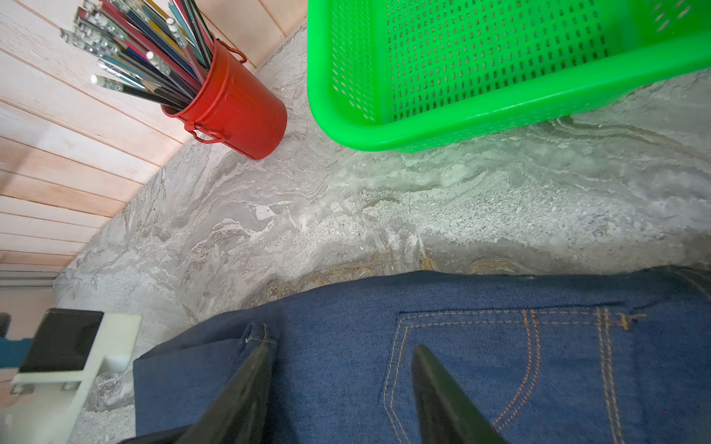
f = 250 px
If the denim located at <576, 358> were slid left in the camera's view with the gripper held still, would the two get closer?
Options: yes | no
yes
If the robot grabbed at the view's centre and missed the denim located at <576, 358>, on which side of the denim located at <576, 358> did that attempt land, left or right?
Options: left | right
left
